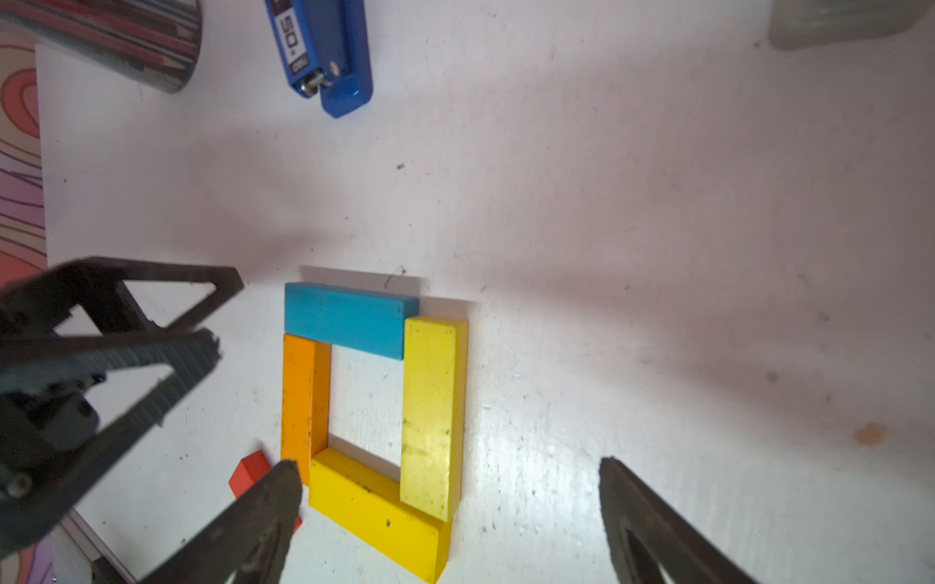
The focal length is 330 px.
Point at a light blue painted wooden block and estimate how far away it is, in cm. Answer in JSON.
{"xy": [349, 322], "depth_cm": 18.3}
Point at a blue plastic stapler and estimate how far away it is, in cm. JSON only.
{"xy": [344, 45], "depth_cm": 17.7}
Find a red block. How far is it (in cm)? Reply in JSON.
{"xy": [249, 470], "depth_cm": 23.6}
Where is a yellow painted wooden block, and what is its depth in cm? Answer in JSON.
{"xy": [429, 414], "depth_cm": 16.3}
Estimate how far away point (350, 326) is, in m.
0.183
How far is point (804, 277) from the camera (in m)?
0.110
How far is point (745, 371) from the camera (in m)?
0.118
